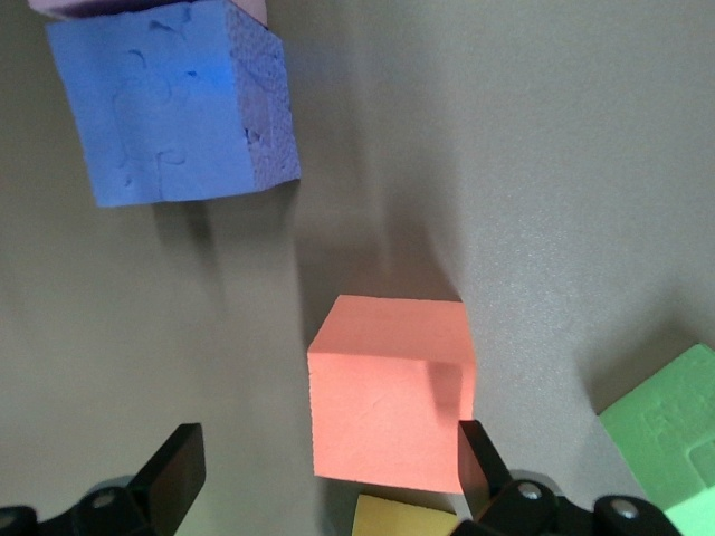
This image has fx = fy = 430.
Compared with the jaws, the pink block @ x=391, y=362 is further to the right in the image.
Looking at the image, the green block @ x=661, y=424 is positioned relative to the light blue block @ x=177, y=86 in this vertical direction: down.
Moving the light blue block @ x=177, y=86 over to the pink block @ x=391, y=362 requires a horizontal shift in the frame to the right.
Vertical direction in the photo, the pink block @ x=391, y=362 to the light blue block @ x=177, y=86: up.
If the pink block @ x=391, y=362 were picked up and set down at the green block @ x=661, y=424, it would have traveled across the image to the right.
